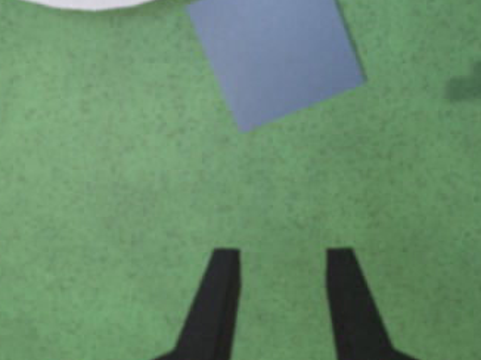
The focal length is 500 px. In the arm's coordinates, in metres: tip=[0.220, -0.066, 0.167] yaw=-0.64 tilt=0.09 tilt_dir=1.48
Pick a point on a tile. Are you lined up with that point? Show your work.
Tile: pixel (276, 42)
Going straight down, the gripper lands at: (297, 143)
Error right in the image ≈ -0.011 m
Error up in the image ≈ 0.052 m
Image right, in the arm's axes = (cos(yaw), sin(yaw)) = (cos(-0.64), sin(-0.64)) = (0.802, -0.597)
Image up, in the arm's axes = (-sin(yaw), cos(yaw)) = (0.597, 0.802)
Move = error right × image right + error up × image up = -0.011 × (0.802, -0.597) + 0.052 × (0.597, 0.802) = (0.022, 0.048) m
Goal = tip + move = (0.220, -0.066) + (0.022, 0.048) = (0.242, -0.018) m
Length of the move = √(0.022² + 0.048²) = 0.053 m
Lined up (within 0.02 m)? 0.053 ≥ 0.02, so no
